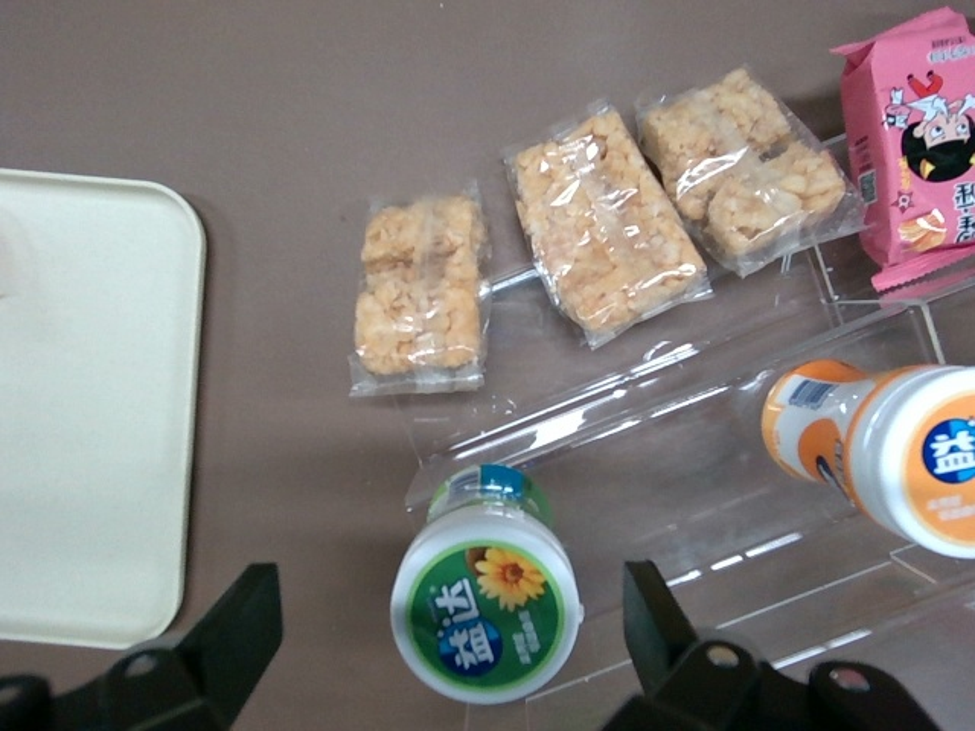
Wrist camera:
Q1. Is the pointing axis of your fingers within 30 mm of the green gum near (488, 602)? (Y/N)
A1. Y.

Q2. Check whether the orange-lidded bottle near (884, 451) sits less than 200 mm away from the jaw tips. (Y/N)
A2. Y.

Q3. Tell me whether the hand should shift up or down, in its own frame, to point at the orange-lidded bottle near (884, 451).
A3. up

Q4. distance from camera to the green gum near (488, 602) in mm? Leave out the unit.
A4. 165

